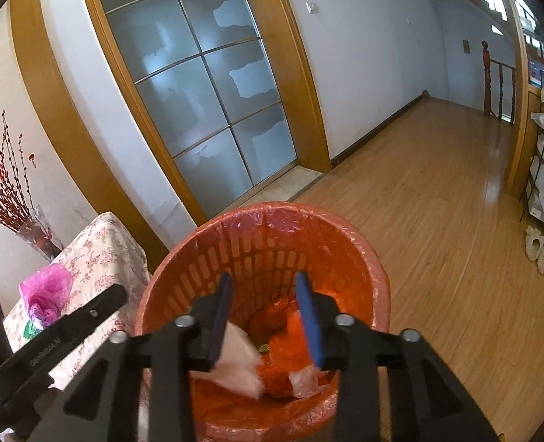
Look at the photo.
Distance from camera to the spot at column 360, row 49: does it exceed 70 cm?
yes

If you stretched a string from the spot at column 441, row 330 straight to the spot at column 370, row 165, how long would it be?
128.5 cm

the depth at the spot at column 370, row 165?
159.6 cm

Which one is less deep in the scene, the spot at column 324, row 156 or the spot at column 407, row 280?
the spot at column 407, row 280

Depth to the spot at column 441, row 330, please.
65.4 cm

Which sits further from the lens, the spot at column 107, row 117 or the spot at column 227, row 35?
the spot at column 227, row 35

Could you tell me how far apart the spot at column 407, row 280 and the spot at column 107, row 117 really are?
146.9 cm

